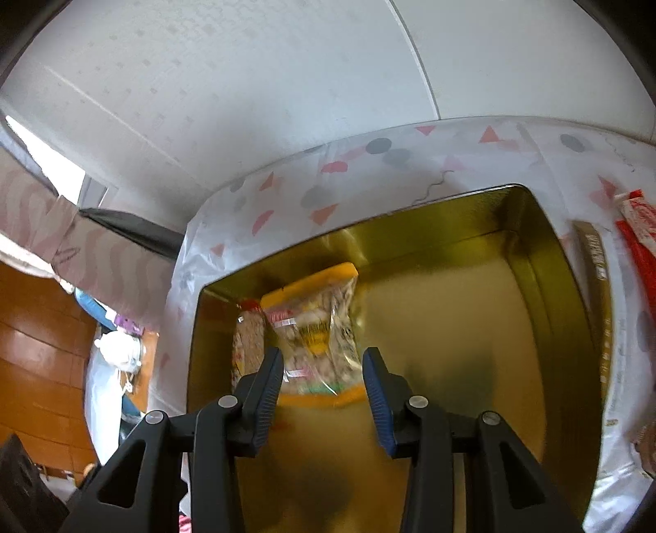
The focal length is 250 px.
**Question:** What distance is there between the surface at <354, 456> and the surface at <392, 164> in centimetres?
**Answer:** 24.8

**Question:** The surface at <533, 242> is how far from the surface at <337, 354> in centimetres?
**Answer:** 14.8

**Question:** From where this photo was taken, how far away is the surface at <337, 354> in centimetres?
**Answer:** 15.5

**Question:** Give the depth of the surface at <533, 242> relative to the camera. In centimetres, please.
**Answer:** 11.6

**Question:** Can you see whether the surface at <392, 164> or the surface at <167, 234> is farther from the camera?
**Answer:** surface at <167, 234>

